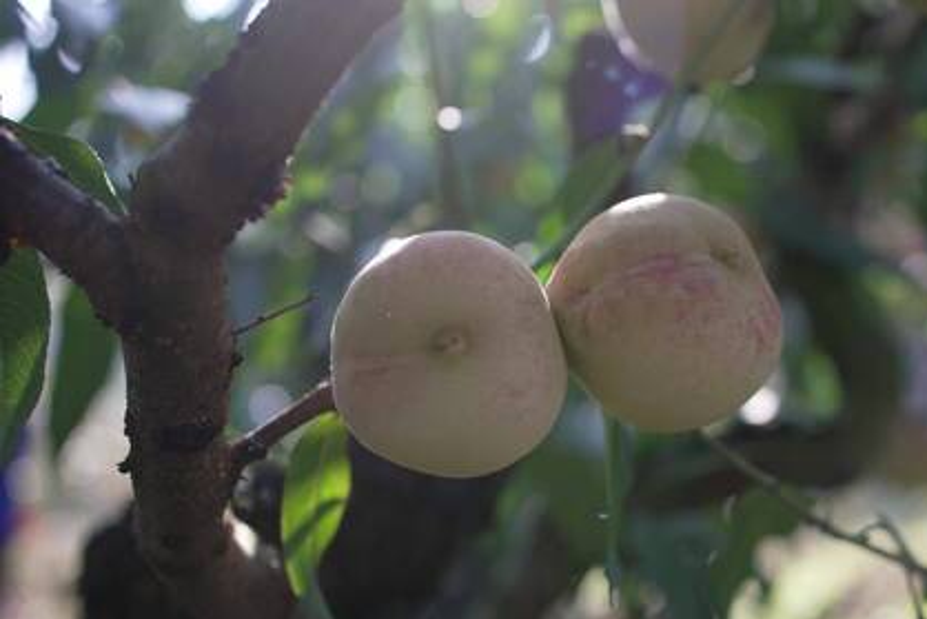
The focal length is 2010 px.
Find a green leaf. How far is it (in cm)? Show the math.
Pixel: (313, 500)
Edge pixels: (298, 595), (329, 413)
Size in pixels = √((329 - 298)² + (595 - 413)²) = 185 px
Real size ≈ 5.9 cm
Distance from the camera = focal length · real size / size in pixels = 2010 · 5.9 / 185 = 64.1 cm
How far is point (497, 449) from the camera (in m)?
0.55
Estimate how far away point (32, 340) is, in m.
0.58
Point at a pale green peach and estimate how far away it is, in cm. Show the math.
Pixel: (446, 356)
Edge pixels: (404, 240), (491, 471)
Size in pixels = √((491 - 404)² + (471 - 240)²) = 247 px
Real size ≈ 6.7 cm
Distance from the camera = focal length · real size / size in pixels = 2010 · 6.7 / 247 = 54.5 cm
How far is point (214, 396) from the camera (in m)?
0.54
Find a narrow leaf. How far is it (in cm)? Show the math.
Pixel: (615, 502)
Edge pixels: (613, 602), (615, 420)
Size in pixels = √((615 - 613)² + (602 - 420)²) = 182 px
Real size ≈ 5.7 cm
Distance from the camera = focal length · real size / size in pixels = 2010 · 5.7 / 182 = 63.0 cm
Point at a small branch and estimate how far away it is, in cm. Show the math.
Pixel: (282, 427)
Edge pixels: (233, 462), (331, 389)
Size in pixels = √((331 - 233)² + (462 - 389)²) = 122 px
Real size ≈ 3.4 cm
Distance from the camera = focal length · real size / size in pixels = 2010 · 3.4 / 122 = 56.0 cm
